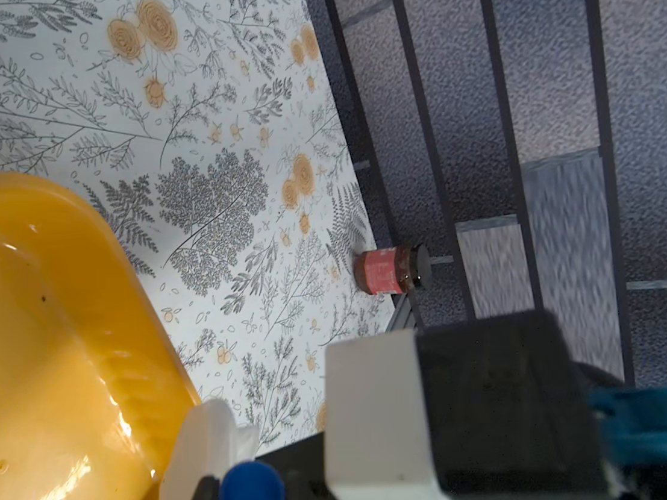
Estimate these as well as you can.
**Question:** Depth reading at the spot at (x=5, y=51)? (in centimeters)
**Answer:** I'd say 20.0 centimetres.

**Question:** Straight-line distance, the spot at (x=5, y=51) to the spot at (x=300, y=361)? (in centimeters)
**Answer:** 35.1 centimetres

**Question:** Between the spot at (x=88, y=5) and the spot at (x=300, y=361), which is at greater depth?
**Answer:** The spot at (x=300, y=361) is further.

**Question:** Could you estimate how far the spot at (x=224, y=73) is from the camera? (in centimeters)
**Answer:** Estimated at 37.3 centimetres.

